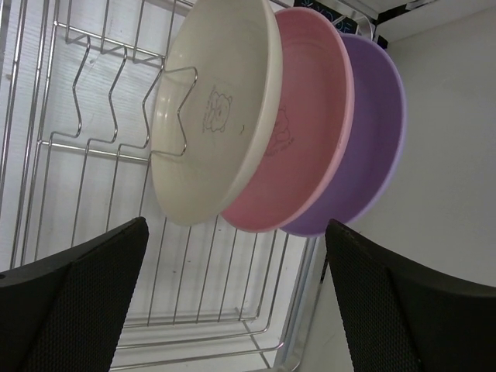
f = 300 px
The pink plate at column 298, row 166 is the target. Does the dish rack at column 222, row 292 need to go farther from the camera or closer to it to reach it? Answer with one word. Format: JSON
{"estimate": "closer"}
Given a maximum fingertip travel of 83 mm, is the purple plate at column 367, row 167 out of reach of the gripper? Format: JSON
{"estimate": true}
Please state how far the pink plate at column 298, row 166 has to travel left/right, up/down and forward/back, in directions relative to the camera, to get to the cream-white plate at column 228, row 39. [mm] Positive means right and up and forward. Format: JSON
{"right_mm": -58, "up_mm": 103, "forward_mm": -8}
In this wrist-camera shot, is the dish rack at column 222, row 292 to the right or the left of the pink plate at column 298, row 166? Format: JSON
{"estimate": "left"}
